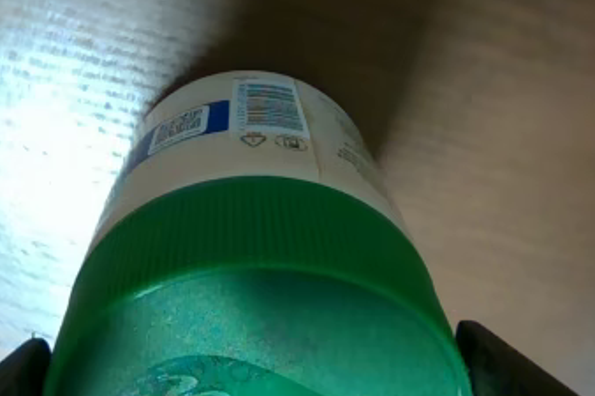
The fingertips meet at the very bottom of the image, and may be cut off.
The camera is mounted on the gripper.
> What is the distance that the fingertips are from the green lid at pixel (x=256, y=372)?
About 1.5 centimetres.
